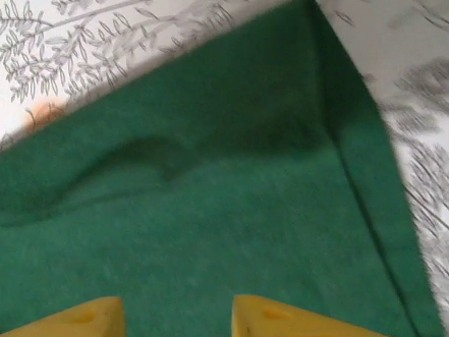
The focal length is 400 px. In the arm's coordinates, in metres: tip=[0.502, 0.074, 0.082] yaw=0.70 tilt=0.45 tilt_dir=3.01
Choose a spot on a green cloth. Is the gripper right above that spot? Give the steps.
Green cloth: at (236, 172)
Spot straight below the gripper: (227, 235)
Gap right in the image ≈ 0.003 m
Gap up in the image ≈ 0.025 m
Image right, in the arm's axes = (cos(yaw), sin(yaw)) = (cos(0.70), sin(0.70)) = (0.765, 0.644)
Image up, in the arm's axes = (-sin(yaw), cos(yaw)) = (-0.644, 0.765)
Move = gap right × image right + gap up × image up = 0.003 × (0.765, 0.644) + 0.025 × (-0.644, 0.765) = (-0.014, 0.021) m
Goal = tip + move = (0.502, 0.074) + (-0.014, 0.021) = (0.488, 0.095) m
Length of the move = √((-0.014)² + 0.021²) = 0.025 m
Lined up (within 0.02 m)? 0.025 ≥ 0.02, so no
